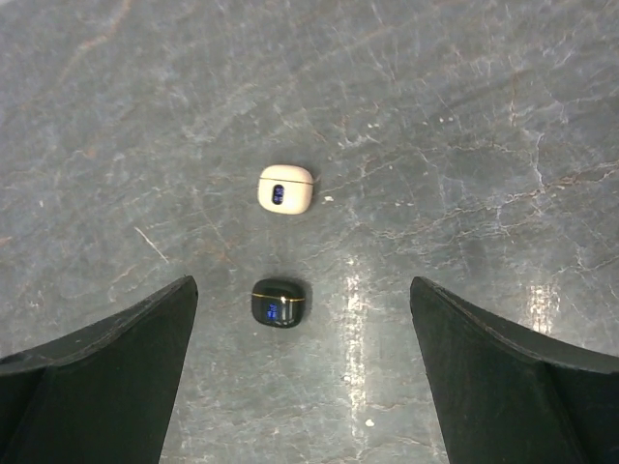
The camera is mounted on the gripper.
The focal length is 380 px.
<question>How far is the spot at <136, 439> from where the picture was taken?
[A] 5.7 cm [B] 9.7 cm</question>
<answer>[B]</answer>
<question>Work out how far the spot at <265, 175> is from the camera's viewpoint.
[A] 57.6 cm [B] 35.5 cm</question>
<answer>[B]</answer>
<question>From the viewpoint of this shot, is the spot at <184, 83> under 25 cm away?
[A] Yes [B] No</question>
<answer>[B]</answer>
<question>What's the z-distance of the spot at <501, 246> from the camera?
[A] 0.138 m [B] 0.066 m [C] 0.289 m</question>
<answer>[C]</answer>
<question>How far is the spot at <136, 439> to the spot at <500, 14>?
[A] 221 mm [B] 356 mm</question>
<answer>[B]</answer>
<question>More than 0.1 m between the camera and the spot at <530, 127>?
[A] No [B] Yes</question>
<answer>[B]</answer>
